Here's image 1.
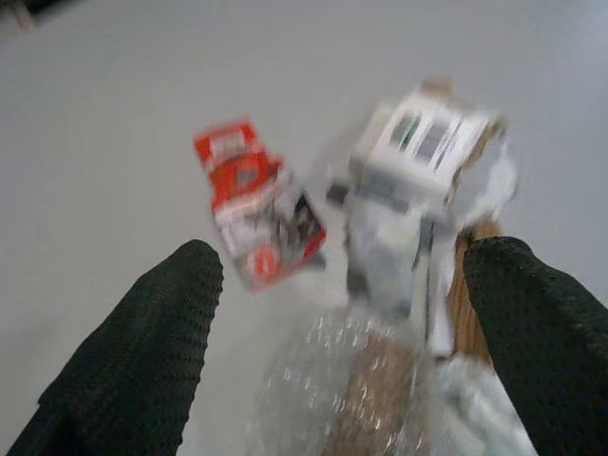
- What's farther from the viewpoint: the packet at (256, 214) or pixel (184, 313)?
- The packet at (256, 214).
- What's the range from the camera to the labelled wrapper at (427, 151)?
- 246mm from the camera.
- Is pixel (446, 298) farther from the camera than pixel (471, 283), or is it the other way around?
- It's pixel (446, 298).
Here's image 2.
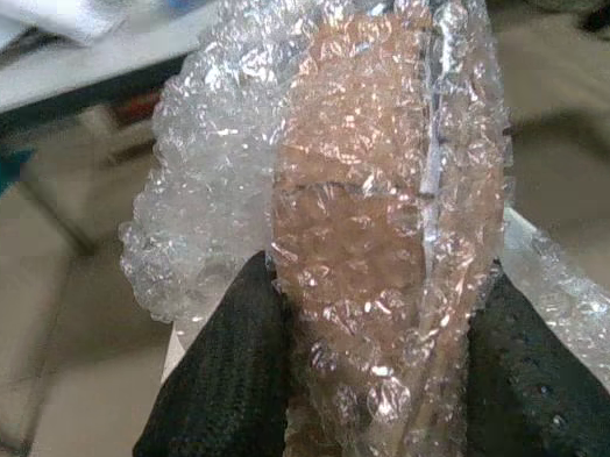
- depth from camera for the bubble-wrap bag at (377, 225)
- The camera is 76mm from the bubble-wrap bag at (377, 225).
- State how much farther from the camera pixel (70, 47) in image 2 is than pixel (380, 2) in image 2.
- Depth difference is 372mm.
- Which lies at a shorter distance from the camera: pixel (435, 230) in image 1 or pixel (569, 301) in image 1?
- Pixel (569, 301) in image 1 is closer to the camera.
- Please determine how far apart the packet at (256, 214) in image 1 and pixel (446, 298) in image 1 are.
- About 144mm apart.
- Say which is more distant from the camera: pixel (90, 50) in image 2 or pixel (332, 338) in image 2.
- My answer is pixel (90, 50) in image 2.
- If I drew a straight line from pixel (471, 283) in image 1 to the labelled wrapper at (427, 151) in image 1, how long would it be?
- Roughly 164mm in a straight line.
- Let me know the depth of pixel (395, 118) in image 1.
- That's 274mm.
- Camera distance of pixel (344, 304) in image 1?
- 252mm or so.
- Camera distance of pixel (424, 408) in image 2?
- It's 72mm away.
